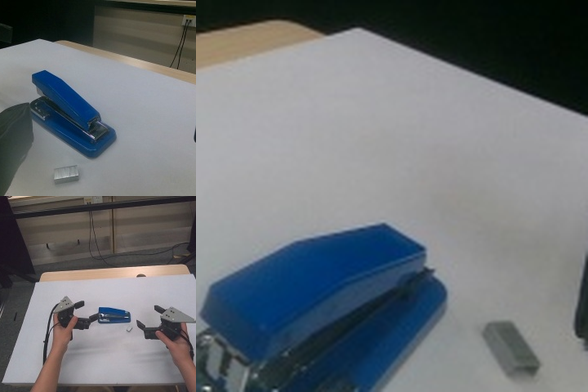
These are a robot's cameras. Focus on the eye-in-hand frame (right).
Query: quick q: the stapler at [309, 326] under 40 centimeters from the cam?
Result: yes
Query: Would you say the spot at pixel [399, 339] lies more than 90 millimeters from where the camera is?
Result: yes
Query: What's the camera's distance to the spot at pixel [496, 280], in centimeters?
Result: 30.0
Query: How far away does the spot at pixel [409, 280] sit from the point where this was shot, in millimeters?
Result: 243
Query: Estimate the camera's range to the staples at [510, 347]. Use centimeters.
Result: 25.2
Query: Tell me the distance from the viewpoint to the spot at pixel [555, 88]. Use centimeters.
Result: 82.6
